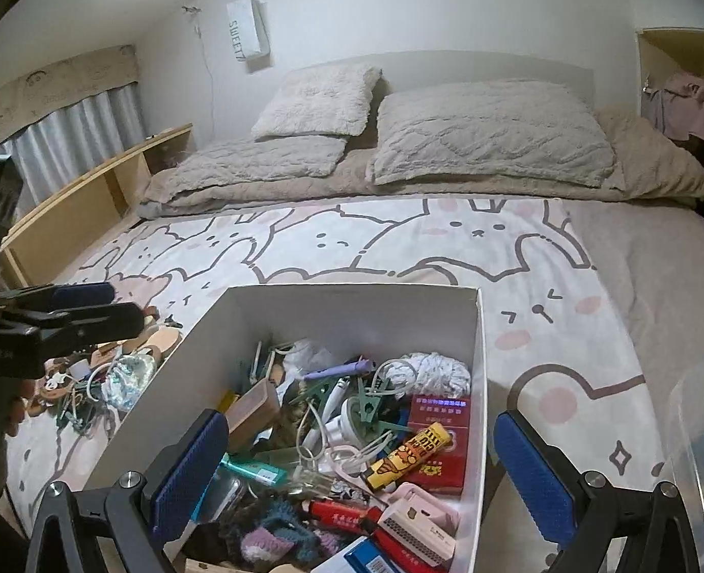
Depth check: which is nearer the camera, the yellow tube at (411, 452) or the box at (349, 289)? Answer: The yellow tube.
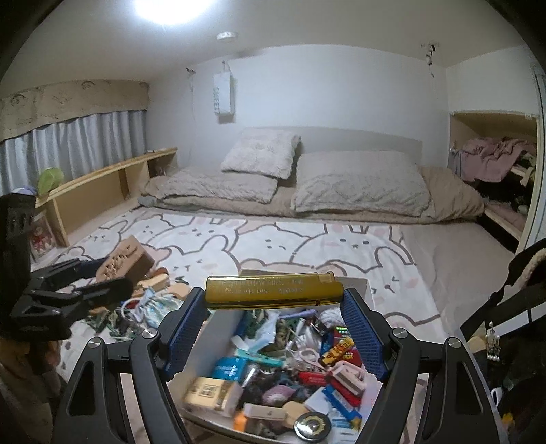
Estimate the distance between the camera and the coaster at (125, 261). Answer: Roughly 5.8 inches.
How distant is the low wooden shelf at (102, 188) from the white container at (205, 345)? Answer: Roughly 53.6 inches.
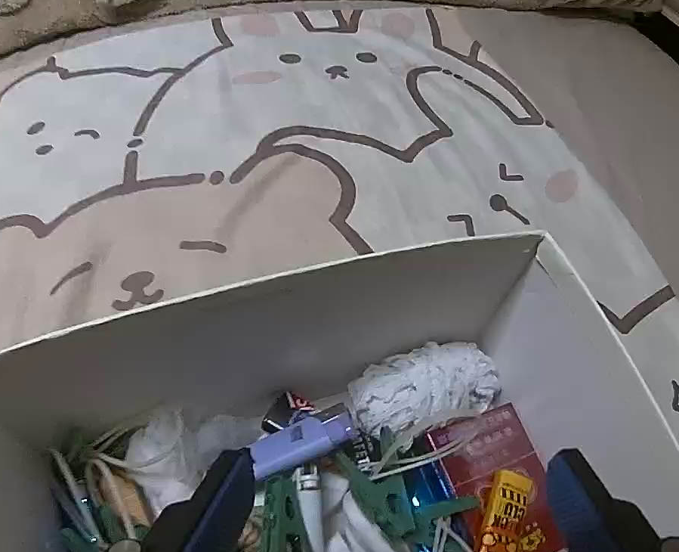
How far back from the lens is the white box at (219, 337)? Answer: Roughly 7.0 inches.
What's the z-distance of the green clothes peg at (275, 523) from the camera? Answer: Roughly 6.9 inches.
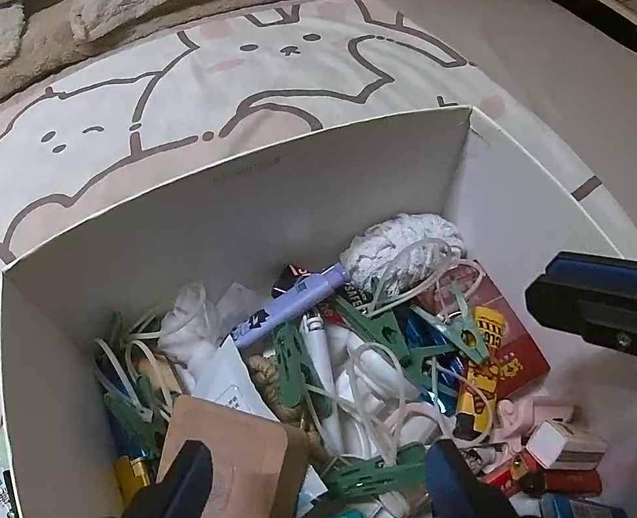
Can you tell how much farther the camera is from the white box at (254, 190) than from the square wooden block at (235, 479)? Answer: Roughly 2.3 inches.
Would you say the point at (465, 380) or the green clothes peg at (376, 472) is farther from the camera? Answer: The point at (465, 380).
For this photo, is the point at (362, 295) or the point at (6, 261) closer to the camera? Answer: The point at (362, 295).
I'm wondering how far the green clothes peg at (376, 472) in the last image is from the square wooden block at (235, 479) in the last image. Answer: Roughly 2.5 inches.
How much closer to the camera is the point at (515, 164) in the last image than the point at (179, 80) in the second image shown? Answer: 37.4 inches.
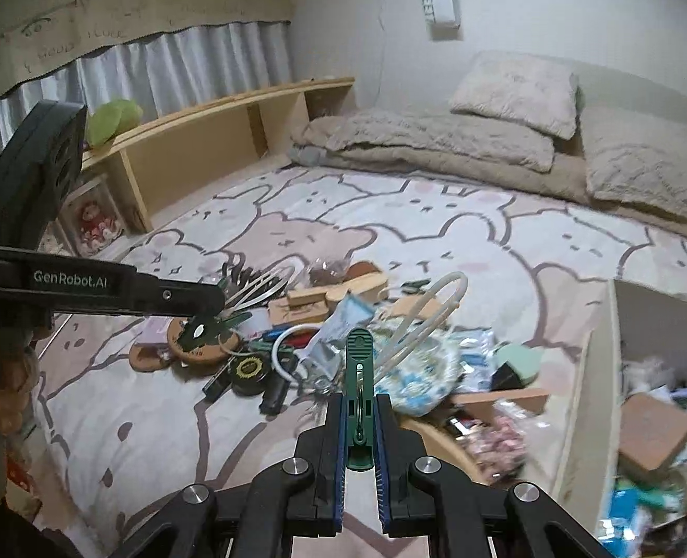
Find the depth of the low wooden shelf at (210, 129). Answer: Roughly 42.2 inches.
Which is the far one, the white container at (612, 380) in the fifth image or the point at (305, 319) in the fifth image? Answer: The point at (305, 319) in the fifth image.
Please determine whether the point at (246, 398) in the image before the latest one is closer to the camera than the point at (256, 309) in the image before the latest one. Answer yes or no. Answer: Yes.
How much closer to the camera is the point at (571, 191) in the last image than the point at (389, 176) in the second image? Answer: 10.0 inches.
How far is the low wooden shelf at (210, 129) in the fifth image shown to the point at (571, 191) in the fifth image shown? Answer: Roughly 47.3 inches.
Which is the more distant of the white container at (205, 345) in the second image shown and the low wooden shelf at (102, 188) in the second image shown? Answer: The low wooden shelf.
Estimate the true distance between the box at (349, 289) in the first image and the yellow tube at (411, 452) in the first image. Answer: Roughly 6.1 inches.
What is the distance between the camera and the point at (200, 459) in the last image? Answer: Roughly 10.1 inches.
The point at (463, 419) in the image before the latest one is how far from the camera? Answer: Roughly 7.3 inches.
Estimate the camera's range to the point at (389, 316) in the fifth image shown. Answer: Roughly 14.3 inches.
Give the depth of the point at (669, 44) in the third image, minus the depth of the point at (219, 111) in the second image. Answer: -15.9 inches.
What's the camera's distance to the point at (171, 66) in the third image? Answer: Roughly 17.4 inches.
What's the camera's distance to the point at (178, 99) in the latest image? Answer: Roughly 38.4 inches.
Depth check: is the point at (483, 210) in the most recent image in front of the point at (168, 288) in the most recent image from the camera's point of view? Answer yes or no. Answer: No.
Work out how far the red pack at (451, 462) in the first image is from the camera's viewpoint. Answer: Roughly 8.5 inches.
